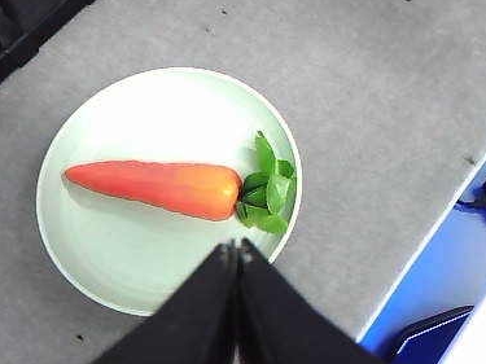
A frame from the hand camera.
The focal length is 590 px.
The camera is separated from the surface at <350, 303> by forty-two centimetres.
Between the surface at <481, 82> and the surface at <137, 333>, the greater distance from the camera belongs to the surface at <481, 82>.
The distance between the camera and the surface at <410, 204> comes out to forty-five centimetres.
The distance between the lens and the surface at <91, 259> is forty-five centimetres.
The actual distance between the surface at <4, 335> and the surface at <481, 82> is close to forty-two centimetres.
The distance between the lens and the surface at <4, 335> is forty-three centimetres.
